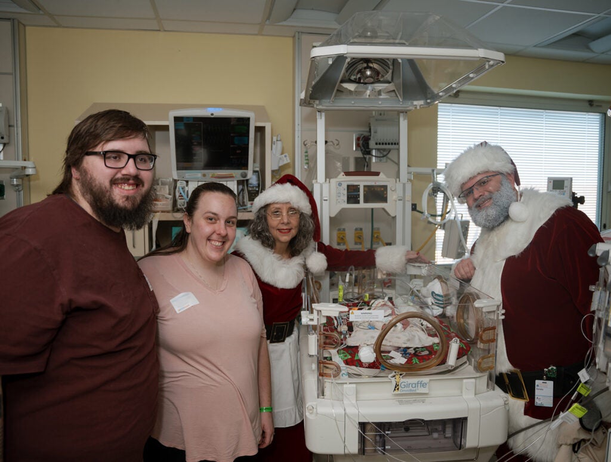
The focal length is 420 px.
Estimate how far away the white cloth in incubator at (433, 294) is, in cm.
166.2
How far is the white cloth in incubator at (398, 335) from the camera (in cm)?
144.8
